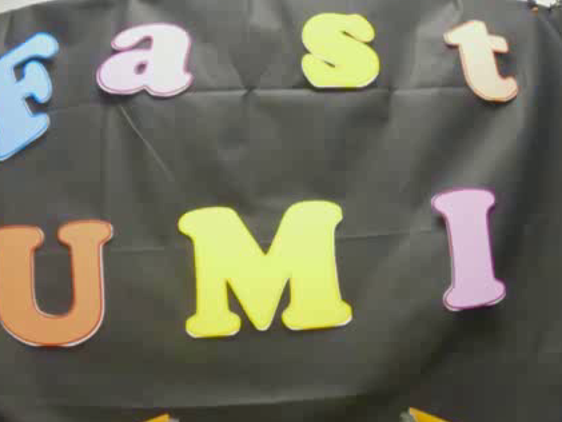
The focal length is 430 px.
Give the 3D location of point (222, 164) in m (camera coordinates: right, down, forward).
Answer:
(-0.128, -0.117, 0.931)

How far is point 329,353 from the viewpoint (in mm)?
836

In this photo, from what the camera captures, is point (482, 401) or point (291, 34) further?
point (291, 34)

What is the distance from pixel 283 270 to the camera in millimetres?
886

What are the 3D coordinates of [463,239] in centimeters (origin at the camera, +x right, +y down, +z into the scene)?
(40.6, 6.6, 89.5)

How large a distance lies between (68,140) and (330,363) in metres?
0.825

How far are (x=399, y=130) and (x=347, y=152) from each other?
14.6 centimetres

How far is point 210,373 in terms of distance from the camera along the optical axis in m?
0.806

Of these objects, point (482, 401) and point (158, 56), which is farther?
point (158, 56)

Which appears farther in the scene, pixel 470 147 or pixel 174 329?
pixel 470 147

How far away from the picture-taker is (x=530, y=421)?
0.793 metres

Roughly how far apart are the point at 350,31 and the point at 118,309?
0.955m

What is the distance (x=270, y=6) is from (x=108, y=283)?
896 millimetres

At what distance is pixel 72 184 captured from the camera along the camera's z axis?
892 mm

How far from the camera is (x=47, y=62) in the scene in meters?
0.960

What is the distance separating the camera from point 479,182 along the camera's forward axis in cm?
92.6

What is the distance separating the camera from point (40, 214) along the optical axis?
86.5cm

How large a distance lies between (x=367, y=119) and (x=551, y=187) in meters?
0.499

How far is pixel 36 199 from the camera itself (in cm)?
87.3

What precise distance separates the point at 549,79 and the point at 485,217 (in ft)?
1.734

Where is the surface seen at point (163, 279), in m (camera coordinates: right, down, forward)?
(-0.245, 0.160, 0.859)
